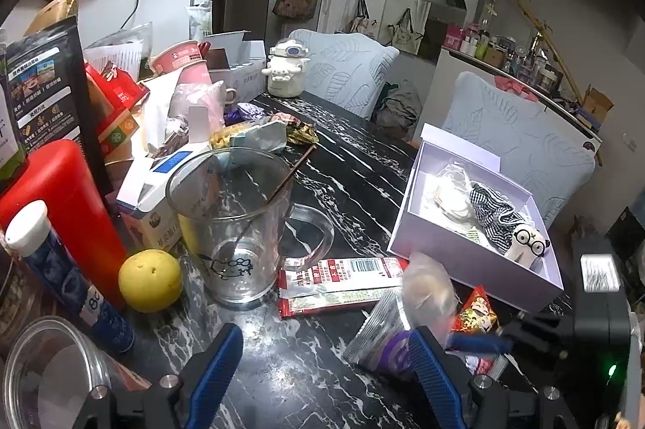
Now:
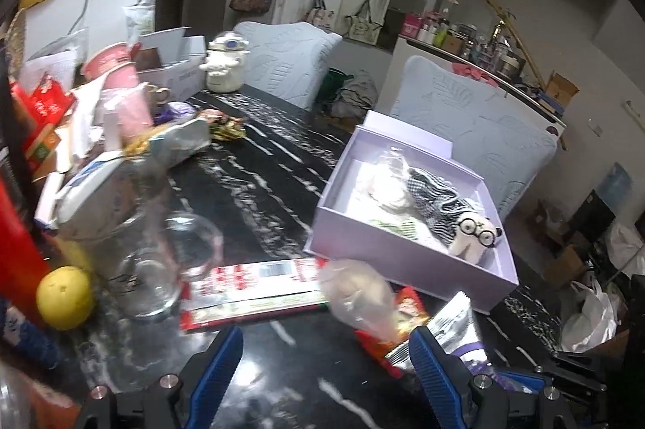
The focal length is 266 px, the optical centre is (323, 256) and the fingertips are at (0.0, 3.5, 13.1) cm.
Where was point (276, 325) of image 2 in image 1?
[365, 315]
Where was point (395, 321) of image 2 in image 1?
[468, 318]
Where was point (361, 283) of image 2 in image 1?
[433, 285]
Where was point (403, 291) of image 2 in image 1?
[475, 291]
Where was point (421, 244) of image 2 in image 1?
[489, 250]
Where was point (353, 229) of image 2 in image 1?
[433, 233]
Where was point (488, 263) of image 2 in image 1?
[537, 271]
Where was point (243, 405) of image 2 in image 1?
[337, 387]
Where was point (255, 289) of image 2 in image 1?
[348, 282]
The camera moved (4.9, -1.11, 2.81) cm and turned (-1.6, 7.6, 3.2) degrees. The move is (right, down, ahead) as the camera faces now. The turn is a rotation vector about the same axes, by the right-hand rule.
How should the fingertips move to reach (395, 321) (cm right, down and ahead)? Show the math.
In image 1: (468, 318)
Lens distortion: too large to triangulate
Estimated depth ≈ 18.7 cm
Right of the camera ≈ 5.3 cm
Down from the camera ≈ 4.8 cm
Offset = (right, down, depth) - fingertips = (5.3, 4.8, 18.7) - (0.0, 3.5, 13.1) = (5.3, 1.3, 5.6) cm
Between the fingers? no
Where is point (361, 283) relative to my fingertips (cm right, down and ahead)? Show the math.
In image 1: (433, 285)
Lens distortion: too large to triangulate
Estimated depth ≈ 19.0 cm
Right of the camera = (x - centre x) × depth / focal length = (361 - 323) × 19.0 / 266 = 2.7 cm
Down from the camera = (y - centre y) × depth / focal length = (283 - 256) × 19.0 / 266 = 1.9 cm
Offset = (right, down, depth) - fingertips = (2.7, 1.9, 19.0) - (0.0, 3.5, 13.1) = (2.7, -1.6, 5.9) cm
Between the fingers? no
